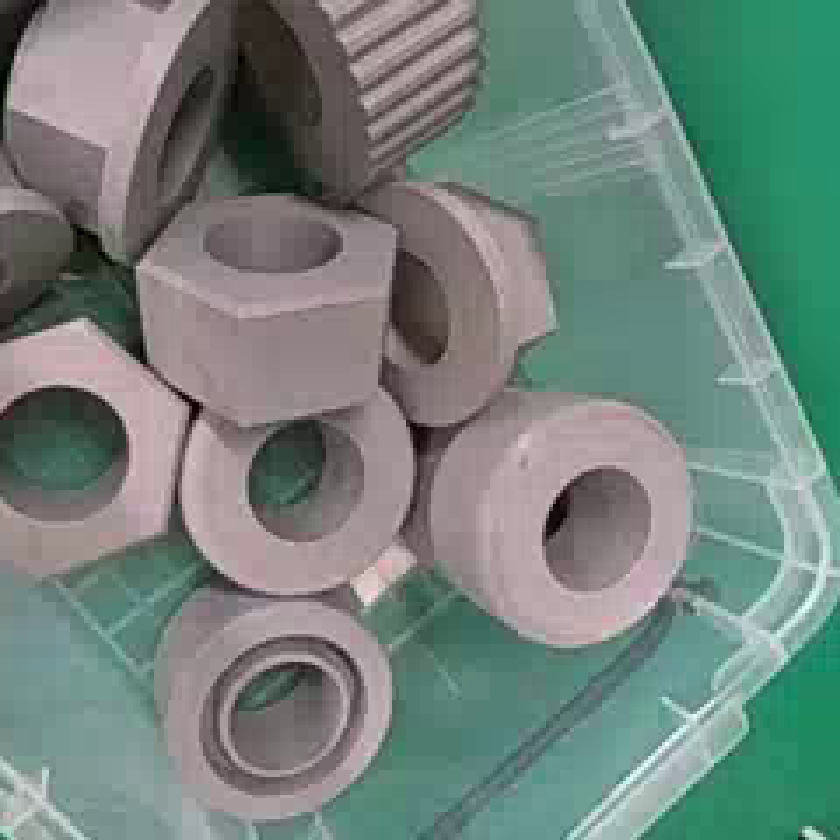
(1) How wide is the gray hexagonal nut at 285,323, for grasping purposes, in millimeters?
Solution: Roughly 85 millimeters.
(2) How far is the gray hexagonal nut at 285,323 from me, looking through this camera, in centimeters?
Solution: Looks like 23.9 centimeters.
